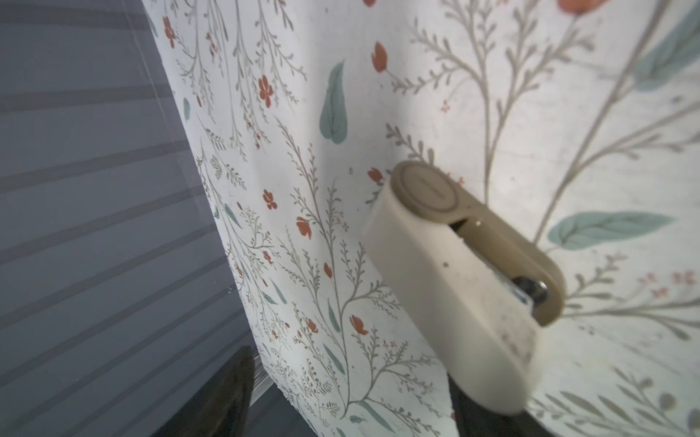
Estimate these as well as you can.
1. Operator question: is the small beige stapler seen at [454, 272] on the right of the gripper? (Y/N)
Y
